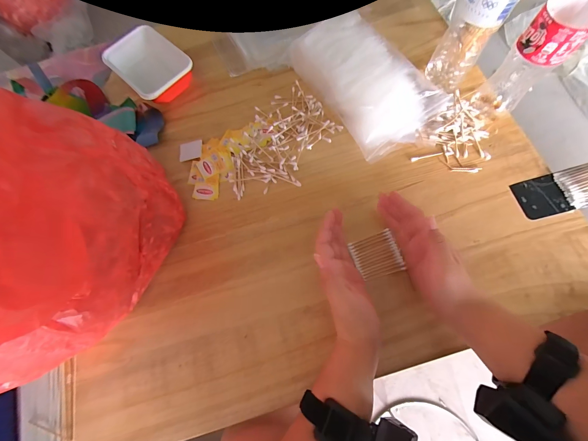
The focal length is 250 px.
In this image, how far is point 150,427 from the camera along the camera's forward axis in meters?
0.340

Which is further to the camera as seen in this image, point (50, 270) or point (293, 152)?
point (293, 152)

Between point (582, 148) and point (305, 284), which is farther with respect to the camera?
point (582, 148)

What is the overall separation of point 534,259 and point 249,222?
0.417 metres

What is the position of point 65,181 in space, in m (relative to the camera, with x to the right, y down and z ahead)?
(-0.241, -0.041, 0.266)

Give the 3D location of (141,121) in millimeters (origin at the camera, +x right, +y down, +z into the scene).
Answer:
(-285, -185, 471)

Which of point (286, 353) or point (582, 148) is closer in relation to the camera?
point (286, 353)

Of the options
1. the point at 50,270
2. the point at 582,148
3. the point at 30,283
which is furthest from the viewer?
the point at 582,148

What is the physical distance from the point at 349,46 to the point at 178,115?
32.6 centimetres

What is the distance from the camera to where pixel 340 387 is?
265 millimetres

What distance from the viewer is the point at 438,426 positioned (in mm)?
740

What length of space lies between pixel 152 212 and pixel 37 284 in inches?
6.76

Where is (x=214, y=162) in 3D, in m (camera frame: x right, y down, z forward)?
(-0.138, -0.099, 0.434)

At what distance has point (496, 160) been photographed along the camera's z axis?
0.407m

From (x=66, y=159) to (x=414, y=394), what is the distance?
0.967m

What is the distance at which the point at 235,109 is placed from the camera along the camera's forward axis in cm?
48.4

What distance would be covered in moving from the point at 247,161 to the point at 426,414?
88.0 cm

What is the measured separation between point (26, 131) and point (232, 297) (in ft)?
1.083

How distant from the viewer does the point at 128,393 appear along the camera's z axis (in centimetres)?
35.5

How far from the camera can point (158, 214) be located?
37.4 cm

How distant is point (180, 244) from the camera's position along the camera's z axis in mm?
398

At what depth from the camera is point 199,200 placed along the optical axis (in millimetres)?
423

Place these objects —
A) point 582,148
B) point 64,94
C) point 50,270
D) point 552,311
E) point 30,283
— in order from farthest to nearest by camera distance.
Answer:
point 582,148 → point 64,94 → point 552,311 → point 50,270 → point 30,283
